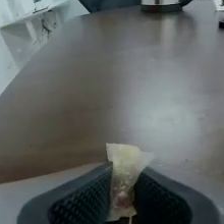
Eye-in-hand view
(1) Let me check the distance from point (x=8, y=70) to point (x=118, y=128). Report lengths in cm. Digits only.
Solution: 191.5
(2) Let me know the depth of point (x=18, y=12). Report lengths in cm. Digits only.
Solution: 138.4
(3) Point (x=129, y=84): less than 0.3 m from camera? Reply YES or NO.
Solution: YES
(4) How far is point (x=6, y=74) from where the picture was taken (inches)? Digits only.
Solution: 60.7
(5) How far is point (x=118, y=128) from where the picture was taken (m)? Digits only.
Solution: 0.154
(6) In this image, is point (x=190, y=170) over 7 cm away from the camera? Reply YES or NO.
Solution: YES
